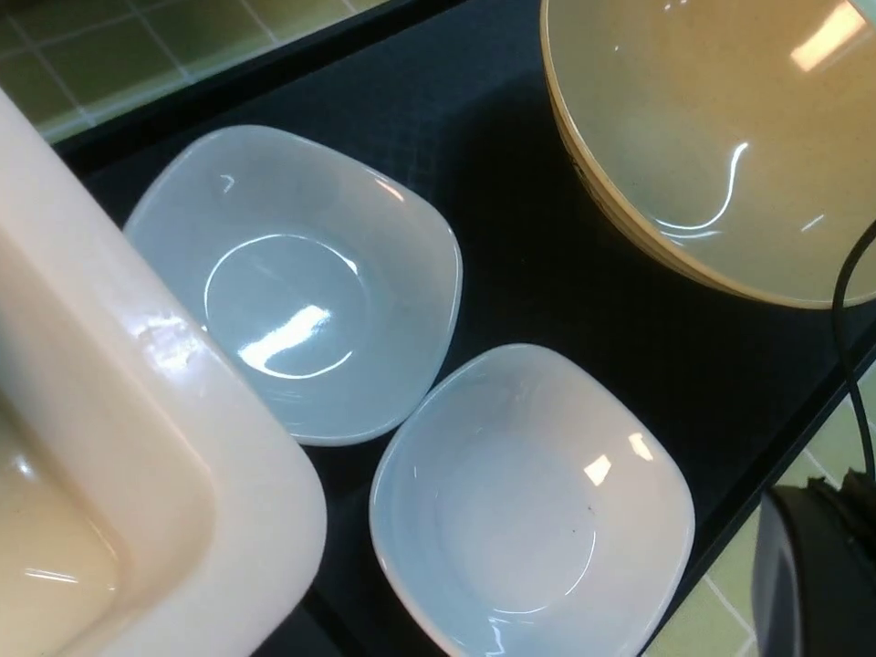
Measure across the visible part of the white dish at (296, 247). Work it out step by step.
Actual span ≈ 13.4 cm
Opposite edges: (207, 135), (423, 394)
Apparent span = sqrt((423 - 207)^2 + (394 - 135)^2) = 337 px
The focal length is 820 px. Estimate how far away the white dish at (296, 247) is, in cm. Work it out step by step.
Distance from the camera = focal length * actual span / apparent span = 820 * 13.4 / 337 = 32.6 cm
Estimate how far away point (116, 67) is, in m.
0.36
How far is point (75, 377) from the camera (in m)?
0.20
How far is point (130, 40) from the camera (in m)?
0.37
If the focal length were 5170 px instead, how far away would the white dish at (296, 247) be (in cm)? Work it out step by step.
Distance from the camera = focal length * actual span / apparent span = 5170 * 13.4 / 337 = 205.6 cm
